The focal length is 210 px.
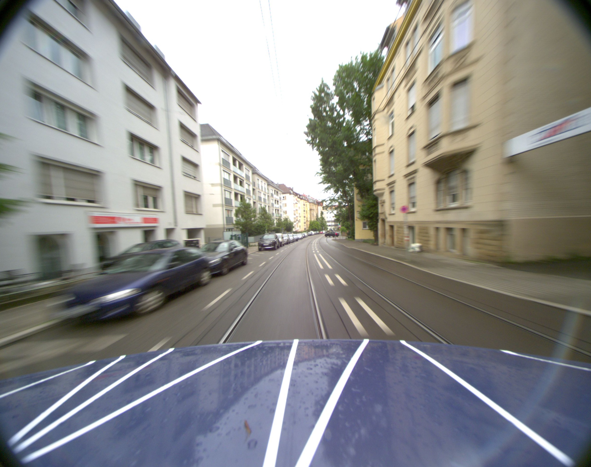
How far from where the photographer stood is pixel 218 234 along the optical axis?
2879 centimetres

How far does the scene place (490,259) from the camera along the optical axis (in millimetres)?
8789

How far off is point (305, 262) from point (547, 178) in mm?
10926

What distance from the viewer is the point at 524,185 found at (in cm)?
824

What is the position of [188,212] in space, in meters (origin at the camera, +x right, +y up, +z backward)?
(-9.71, 2.08, -18.62)

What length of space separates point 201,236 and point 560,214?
2348cm

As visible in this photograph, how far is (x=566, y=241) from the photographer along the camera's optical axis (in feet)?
27.1

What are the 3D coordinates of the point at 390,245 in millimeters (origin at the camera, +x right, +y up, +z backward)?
(9087, -936, -20183)

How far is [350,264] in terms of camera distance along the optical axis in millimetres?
11084

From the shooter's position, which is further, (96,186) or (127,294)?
(96,186)

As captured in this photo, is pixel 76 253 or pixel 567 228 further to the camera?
pixel 76 253

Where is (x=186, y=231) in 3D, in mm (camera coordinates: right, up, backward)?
(-9331, 379, -17510)

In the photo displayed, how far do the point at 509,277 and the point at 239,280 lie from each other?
31.3ft

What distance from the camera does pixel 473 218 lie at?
970 centimetres

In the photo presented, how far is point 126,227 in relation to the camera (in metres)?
12.1

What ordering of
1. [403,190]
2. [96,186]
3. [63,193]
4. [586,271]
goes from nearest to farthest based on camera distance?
[586,271]
[63,193]
[96,186]
[403,190]

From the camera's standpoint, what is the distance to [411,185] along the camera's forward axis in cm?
1580

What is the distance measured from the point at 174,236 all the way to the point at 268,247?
28.0 ft

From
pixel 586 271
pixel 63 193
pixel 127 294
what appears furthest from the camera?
pixel 63 193

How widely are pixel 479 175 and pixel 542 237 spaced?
10.9 feet

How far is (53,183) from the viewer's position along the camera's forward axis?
898 cm

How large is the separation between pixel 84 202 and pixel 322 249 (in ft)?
57.3

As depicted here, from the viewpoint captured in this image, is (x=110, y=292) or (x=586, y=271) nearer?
(x=110, y=292)
